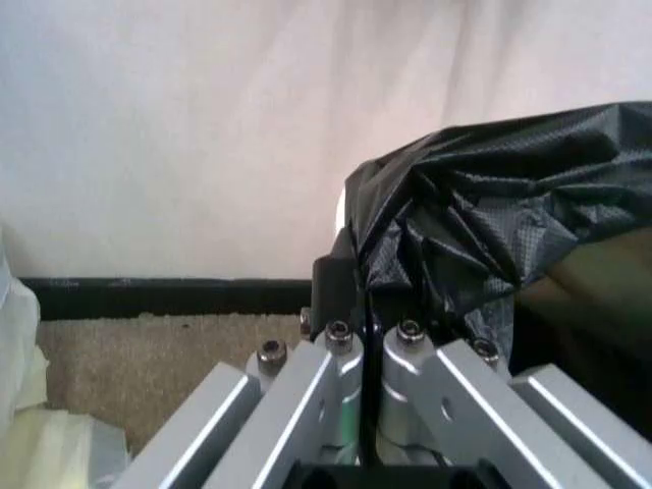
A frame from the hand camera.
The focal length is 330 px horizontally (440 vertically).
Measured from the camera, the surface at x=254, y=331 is forty-nine centimetres away.
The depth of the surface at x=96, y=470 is thirty centimetres.
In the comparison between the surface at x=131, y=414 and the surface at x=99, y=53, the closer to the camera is the surface at x=99, y=53.
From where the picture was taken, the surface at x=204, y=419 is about seven centimetres away.
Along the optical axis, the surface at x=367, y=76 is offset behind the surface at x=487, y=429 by thirty-two centimetres.
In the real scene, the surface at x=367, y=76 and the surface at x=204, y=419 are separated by thirty-seven centimetres, point to point.
